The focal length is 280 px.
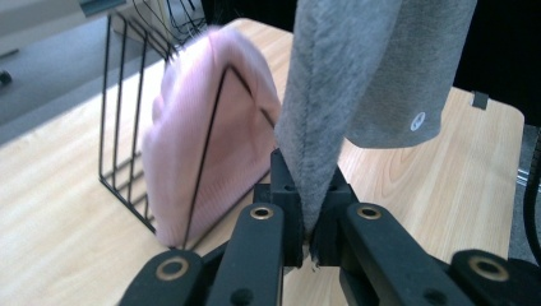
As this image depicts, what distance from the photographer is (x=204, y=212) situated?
0.284m

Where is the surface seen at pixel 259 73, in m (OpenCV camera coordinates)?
(-0.009, -0.063, 0.219)

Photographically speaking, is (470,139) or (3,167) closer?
(3,167)

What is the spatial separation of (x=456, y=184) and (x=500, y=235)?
72 mm

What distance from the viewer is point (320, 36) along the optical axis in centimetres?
6.4

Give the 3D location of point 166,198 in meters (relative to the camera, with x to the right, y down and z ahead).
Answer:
(-0.086, 0.037, 0.228)

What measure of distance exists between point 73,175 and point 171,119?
0.259m

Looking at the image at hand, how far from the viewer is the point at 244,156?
0.294m

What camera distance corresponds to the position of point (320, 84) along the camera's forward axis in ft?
0.228

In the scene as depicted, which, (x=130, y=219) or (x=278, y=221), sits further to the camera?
(x=130, y=219)

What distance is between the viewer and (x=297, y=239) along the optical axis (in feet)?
0.263

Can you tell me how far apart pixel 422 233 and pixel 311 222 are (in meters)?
0.283

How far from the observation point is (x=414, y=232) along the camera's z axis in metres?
0.308

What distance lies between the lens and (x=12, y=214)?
31.4 cm

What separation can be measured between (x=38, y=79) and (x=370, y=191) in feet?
5.849

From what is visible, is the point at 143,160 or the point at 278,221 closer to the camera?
the point at 278,221

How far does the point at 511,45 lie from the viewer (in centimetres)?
83.6

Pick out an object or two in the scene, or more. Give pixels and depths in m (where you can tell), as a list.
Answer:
- small white logo (419, 120)
- rack (120, 109): 0.436 m
- grey fabric (345, 77): 0.070 m
- pink knit hat (211, 134): 0.221 m
